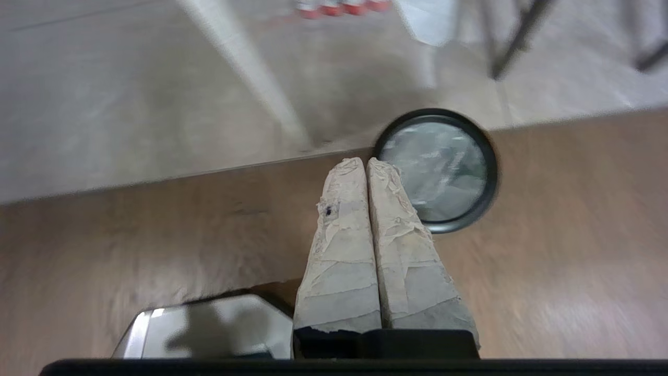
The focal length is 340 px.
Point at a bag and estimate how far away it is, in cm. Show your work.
Position in the image: (435, 166)
Endpoints: (413, 126), (467, 210)
Apparent size = √((467 - 413)² + (210 - 126)²) = 100 px
Real size ≈ 16.8 cm
Distance = focal length × real size / apparent size = 340 × 16.8 / 100 = 57.1 cm
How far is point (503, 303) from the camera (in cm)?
79.2
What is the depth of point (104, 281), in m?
0.93
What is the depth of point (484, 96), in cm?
90.1
